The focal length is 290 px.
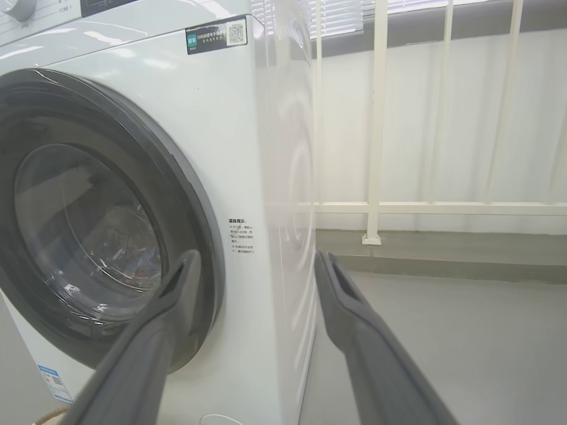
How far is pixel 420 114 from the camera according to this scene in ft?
3.86

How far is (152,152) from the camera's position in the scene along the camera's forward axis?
298mm

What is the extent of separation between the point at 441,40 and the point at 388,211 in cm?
62.0

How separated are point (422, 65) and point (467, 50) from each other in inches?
5.56

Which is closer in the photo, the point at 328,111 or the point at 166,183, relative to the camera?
the point at 166,183

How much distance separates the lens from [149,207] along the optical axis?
34.3cm

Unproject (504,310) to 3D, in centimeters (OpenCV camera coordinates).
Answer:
(66.8, 29.9, 92.6)

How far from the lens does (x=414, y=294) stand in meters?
1.02

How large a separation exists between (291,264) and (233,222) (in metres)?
0.15

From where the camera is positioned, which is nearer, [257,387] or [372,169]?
[257,387]

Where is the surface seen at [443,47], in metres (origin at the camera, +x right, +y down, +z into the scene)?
(0.544, -0.564, 1.095)

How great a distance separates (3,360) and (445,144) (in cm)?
169.9

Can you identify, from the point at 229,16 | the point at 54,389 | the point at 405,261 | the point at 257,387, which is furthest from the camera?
the point at 405,261

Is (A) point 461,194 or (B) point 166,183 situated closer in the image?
(B) point 166,183

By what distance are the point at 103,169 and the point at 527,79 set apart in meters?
1.33

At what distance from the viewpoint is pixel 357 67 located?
1.16 m

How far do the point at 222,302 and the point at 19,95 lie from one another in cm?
36.2

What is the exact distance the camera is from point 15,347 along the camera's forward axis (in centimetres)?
80.6

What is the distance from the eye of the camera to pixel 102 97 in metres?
0.29

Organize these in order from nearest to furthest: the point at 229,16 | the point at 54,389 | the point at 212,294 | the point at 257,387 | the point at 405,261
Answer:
the point at 229,16 < the point at 212,294 < the point at 257,387 < the point at 54,389 < the point at 405,261

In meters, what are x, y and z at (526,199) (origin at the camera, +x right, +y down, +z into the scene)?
(0.911, -0.047, 1.191)

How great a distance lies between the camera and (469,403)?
0.63 metres

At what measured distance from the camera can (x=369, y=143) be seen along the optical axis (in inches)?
48.34
